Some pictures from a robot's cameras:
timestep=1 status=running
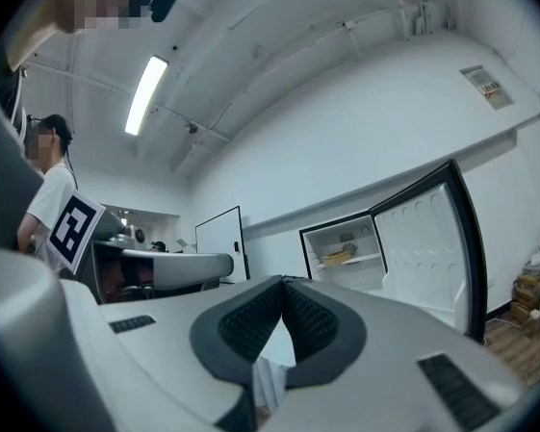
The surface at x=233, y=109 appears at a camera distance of 1.77 meters.
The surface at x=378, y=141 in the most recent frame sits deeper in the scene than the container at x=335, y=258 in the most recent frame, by 0.23 meters.
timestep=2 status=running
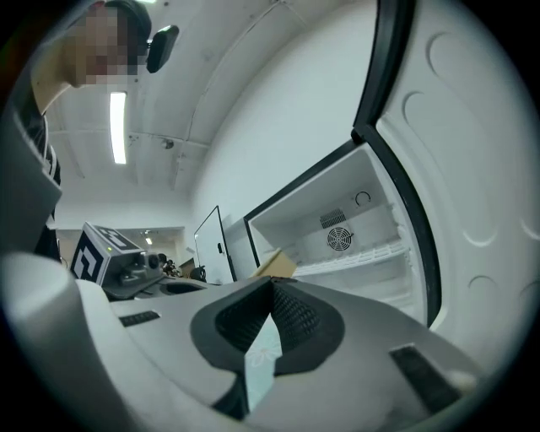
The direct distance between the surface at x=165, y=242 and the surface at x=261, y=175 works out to 4.42 meters.
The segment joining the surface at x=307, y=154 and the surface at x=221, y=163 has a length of 1.26 meters.
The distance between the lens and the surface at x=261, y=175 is 1.06 meters.
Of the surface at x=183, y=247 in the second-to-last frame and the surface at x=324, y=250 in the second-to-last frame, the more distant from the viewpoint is the surface at x=183, y=247 in the second-to-last frame.
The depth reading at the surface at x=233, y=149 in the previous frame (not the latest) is 2.18 meters.
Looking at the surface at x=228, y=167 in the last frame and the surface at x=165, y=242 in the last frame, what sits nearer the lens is the surface at x=228, y=167 in the last frame.
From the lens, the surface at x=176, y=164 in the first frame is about 2.78 meters away.
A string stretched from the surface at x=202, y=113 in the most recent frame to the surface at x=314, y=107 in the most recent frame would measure 1.66 meters.
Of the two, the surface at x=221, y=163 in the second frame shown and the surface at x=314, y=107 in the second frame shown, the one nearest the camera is the surface at x=314, y=107 in the second frame shown.
